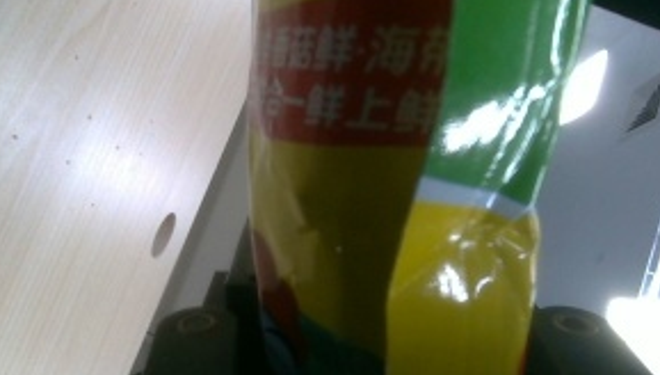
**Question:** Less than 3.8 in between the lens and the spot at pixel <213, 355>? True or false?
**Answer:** true

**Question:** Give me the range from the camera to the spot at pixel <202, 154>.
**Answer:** The camera is 18 in from the spot at pixel <202, 154>.

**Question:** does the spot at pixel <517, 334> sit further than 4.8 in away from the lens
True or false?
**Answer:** false

